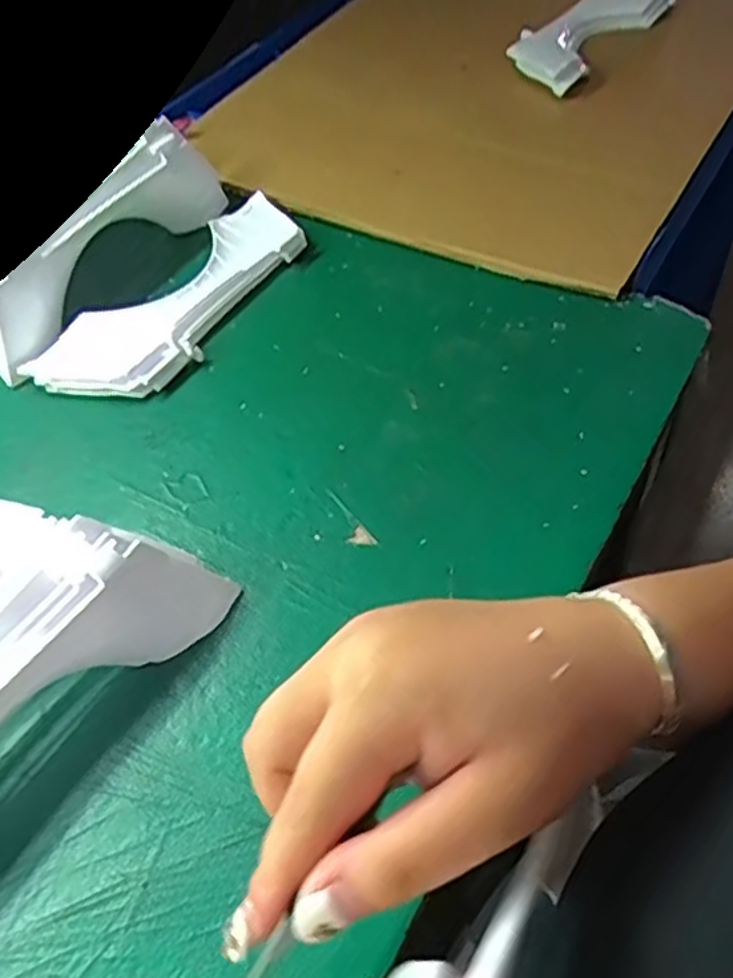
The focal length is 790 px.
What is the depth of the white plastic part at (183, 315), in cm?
60.9
